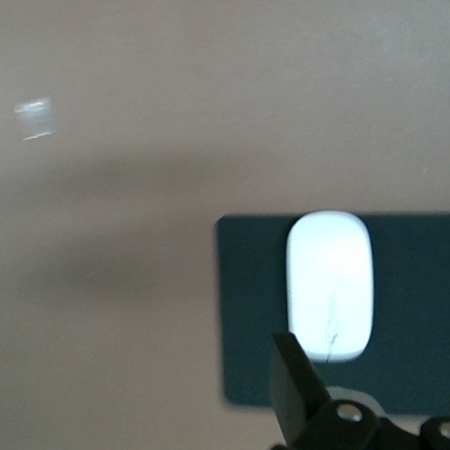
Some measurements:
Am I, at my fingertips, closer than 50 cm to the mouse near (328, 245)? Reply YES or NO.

YES

